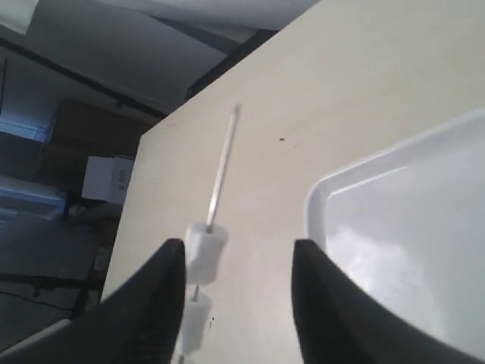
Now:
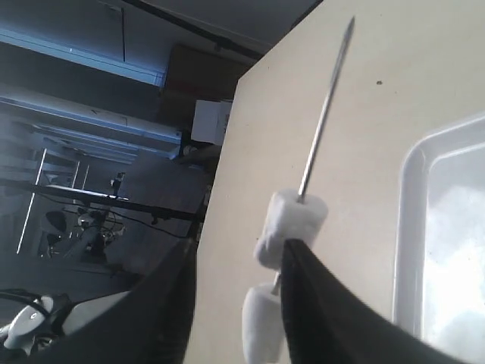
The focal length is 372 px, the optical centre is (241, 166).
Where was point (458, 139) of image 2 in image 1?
[346, 179]
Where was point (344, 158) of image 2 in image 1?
[256, 201]
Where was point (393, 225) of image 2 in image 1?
hidden
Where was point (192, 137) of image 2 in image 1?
[83, 195]
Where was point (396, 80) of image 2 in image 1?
[294, 136]
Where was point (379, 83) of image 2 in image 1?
[281, 139]
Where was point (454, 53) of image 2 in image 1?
[335, 117]
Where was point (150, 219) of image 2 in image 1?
[30, 291]
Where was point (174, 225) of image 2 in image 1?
[58, 295]
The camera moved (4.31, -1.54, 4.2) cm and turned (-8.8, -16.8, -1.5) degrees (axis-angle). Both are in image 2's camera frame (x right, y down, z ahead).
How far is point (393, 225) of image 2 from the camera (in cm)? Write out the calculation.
Same point in image 1: hidden, so can't triangulate
Depth by eye ≈ 29.8 cm
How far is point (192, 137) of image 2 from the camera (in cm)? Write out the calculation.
Same point in image 1: (83, 195)
Lens distortion: small
Corrected for the turn = (83, 195) rotated by (8.8, 16.8, 1.5) degrees = (201, 135)
Parallax in x = 201 − 192 = 9 px, too small to triangulate
Depth by eye ≈ 177.0 cm
